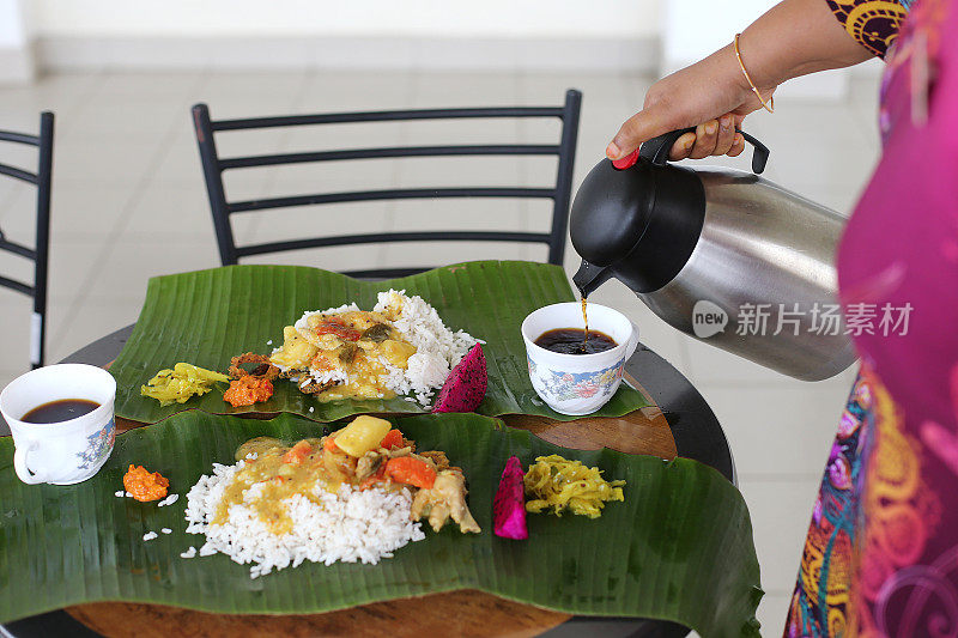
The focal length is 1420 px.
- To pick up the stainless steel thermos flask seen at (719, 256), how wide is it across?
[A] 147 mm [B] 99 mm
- A
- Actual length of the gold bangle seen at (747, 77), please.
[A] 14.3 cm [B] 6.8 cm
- B
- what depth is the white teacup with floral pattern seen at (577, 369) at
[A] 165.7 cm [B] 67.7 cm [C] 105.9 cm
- C
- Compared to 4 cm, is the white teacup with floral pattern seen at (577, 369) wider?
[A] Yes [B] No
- A
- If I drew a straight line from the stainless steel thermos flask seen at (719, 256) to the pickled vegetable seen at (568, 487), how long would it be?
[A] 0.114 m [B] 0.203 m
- B
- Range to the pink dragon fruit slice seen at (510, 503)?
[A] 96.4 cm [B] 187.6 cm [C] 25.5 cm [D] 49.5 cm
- A
